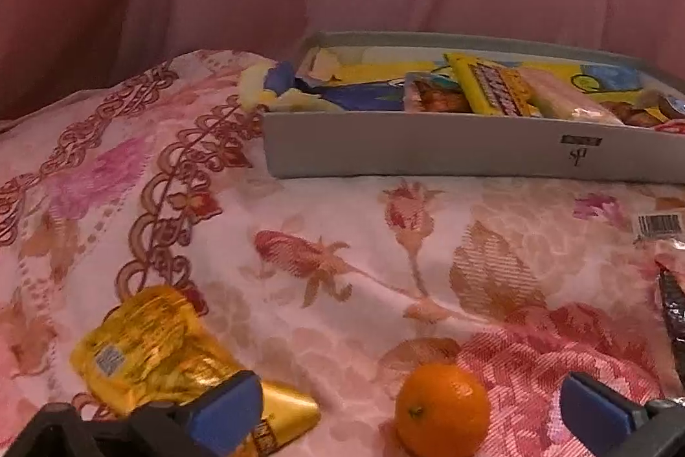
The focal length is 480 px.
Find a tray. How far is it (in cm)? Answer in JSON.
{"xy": [524, 157], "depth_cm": 24.4}
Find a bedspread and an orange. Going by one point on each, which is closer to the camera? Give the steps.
Bedspread: pixel (344, 257), depth ≈ 21.8 cm
Orange: pixel (443, 422), depth ≈ 16.4 cm
Comparison: 16.4 < 21.8
Closer to the camera: orange
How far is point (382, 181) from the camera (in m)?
0.243
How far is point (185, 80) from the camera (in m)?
0.405
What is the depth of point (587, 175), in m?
0.253
